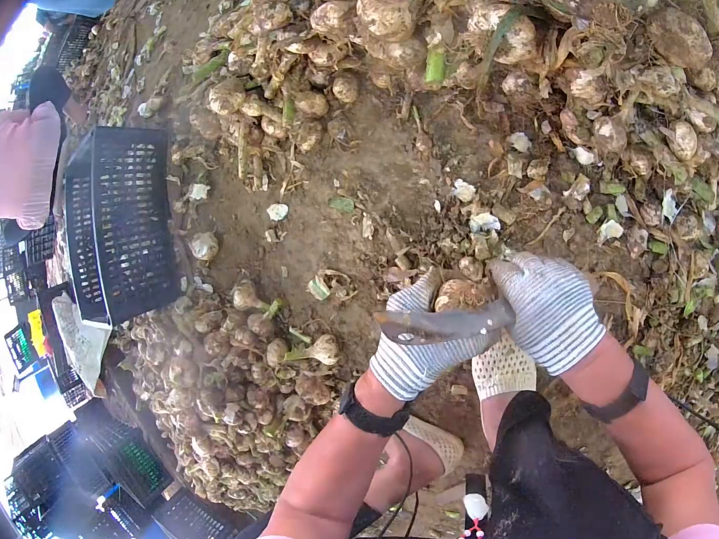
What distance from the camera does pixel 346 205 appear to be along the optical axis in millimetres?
485

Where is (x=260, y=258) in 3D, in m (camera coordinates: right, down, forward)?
(-0.191, -0.022, 0.591)

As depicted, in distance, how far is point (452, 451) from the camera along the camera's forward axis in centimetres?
45.7

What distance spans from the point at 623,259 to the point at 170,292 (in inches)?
36.14

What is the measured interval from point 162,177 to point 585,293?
0.85m

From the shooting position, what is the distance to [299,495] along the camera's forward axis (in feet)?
0.86

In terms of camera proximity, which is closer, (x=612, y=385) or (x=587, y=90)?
(x=612, y=385)

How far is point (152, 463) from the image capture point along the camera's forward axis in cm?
96.9

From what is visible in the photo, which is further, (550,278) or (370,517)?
(370,517)

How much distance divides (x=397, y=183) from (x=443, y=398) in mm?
361

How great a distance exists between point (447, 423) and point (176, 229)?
714 mm

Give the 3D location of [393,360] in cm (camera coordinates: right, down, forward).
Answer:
(2.8, 7.8, 26.2)

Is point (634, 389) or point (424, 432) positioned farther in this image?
point (424, 432)

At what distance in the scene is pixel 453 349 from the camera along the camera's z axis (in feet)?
0.75

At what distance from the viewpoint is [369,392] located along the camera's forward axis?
266 mm

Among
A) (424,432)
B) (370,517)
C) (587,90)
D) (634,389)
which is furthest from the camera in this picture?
(424,432)

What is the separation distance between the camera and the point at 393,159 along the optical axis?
0.44 m

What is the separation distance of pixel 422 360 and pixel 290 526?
0.23 meters

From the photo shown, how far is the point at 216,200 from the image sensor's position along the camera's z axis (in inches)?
24.22

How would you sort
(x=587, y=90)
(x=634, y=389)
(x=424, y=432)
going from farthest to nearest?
(x=424, y=432), (x=587, y=90), (x=634, y=389)

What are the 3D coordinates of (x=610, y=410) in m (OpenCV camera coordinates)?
(0.213, 0.125, 0.191)

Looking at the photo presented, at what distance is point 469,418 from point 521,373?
153 millimetres

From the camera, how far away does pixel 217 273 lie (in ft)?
2.13
